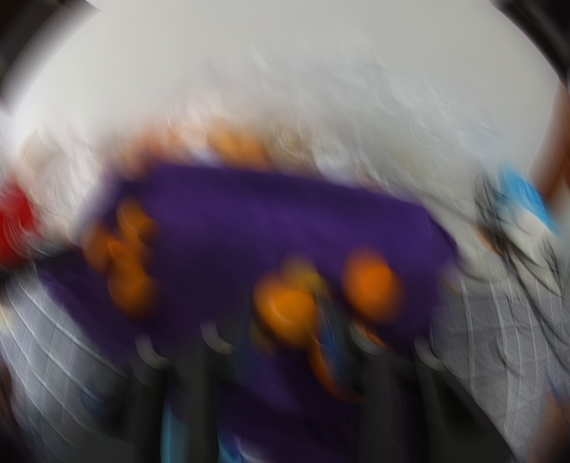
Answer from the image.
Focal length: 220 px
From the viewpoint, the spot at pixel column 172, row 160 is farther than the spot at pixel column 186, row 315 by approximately 88 millimeters.
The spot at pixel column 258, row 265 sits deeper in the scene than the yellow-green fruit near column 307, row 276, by 33 millimeters.
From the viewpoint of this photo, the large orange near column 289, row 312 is 100 millimeters away.
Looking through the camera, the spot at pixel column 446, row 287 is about 153 millimeters away.
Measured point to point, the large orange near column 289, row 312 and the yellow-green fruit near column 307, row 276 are 43 millimeters apart.
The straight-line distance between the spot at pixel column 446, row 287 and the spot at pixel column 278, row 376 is 154 millimeters.
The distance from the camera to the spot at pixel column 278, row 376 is 118 millimeters.
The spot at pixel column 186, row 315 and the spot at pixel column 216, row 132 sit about 235 millimeters from each other.
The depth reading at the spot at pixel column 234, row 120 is 259 millimeters.
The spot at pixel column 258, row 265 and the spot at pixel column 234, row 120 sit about 209 millimeters from each other.
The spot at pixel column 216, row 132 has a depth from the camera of 260 millimeters.
